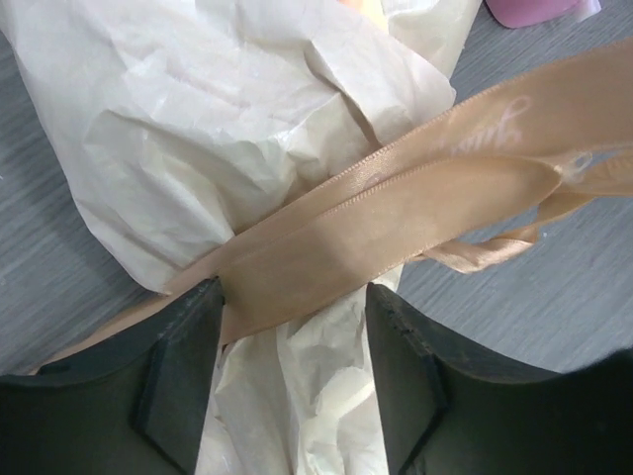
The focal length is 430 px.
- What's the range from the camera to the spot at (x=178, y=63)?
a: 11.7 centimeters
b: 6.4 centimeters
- a
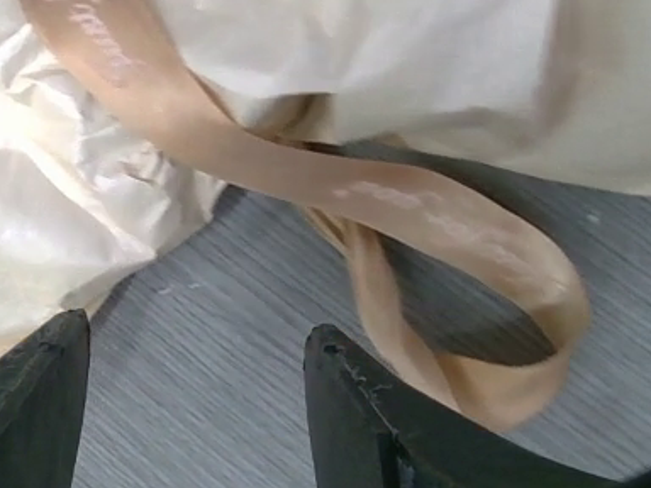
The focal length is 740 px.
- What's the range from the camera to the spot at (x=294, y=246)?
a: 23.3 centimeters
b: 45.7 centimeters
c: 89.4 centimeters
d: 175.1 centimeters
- a
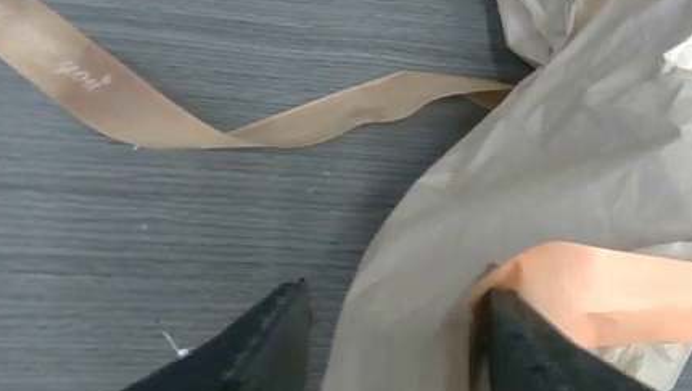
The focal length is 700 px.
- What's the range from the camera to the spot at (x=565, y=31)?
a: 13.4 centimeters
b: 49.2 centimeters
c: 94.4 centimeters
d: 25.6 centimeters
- d
